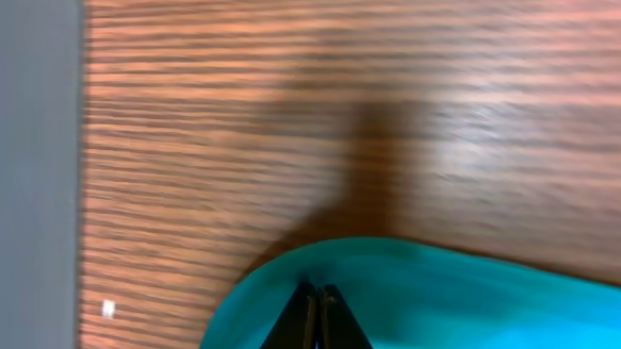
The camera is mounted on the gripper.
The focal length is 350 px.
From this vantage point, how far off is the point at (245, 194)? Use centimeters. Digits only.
10.7
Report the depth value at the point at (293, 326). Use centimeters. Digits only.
6.8
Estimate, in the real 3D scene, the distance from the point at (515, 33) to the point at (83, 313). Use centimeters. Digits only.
16.2
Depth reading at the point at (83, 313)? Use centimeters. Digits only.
12.3
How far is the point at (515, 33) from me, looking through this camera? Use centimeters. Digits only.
8.8
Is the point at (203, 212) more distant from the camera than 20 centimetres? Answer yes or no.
no
